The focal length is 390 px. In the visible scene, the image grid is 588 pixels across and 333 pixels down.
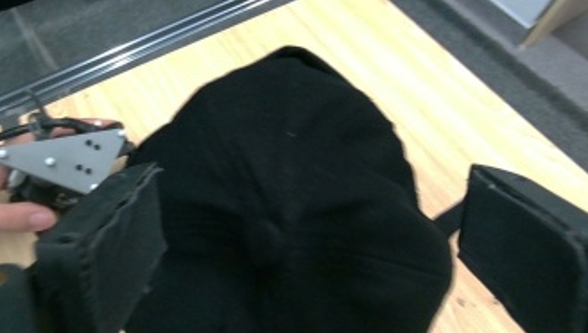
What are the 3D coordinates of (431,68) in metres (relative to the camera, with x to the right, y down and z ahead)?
(0.180, -0.129, 0.518)

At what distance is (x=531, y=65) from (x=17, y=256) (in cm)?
156.0

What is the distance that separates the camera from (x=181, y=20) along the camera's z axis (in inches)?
53.54

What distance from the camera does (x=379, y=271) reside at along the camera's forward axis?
149 mm

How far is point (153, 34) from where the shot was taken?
51.98 inches

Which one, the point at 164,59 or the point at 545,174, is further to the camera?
the point at 164,59

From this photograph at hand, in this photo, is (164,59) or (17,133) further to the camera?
(164,59)

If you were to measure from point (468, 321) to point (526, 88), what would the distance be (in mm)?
1214

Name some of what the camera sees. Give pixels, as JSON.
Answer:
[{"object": "cap", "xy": [293, 213]}]

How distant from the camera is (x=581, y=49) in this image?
1438mm

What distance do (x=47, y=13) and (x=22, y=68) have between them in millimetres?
262

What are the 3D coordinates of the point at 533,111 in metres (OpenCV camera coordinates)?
(0.772, -0.178, 1.284)

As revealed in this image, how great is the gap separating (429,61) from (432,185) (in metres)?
0.186

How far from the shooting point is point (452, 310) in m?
0.372

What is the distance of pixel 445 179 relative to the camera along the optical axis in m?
0.438

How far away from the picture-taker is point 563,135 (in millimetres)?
1247

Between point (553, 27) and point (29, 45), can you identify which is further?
point (553, 27)

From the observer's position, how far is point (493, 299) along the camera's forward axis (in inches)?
14.92
